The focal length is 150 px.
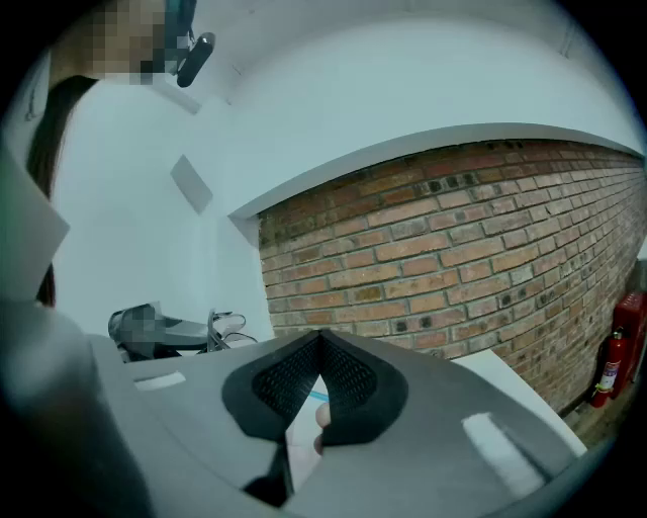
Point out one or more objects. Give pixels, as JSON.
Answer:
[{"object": "glasses", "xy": [227, 327]}]

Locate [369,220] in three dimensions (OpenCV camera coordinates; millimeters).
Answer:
(153, -125, 499)

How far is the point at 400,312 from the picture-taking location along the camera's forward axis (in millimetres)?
434

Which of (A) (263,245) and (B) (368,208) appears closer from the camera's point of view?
(B) (368,208)

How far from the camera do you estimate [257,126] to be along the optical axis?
519mm

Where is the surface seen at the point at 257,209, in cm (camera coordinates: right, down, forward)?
(-28.0, -19.7, 59.7)

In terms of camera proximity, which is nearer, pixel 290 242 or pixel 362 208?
pixel 362 208

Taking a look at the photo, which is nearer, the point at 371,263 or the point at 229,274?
the point at 371,263

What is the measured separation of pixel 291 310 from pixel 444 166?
0.79 meters

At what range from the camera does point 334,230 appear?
0.54 metres

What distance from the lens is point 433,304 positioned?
1.315 feet

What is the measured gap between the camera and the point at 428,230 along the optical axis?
42.6 cm

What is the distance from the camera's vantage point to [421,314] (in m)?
0.41

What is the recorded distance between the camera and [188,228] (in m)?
0.49

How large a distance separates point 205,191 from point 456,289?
980 millimetres

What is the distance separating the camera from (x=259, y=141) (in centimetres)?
50.0

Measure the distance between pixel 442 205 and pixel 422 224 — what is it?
0.320ft

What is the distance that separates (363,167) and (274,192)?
1.052ft
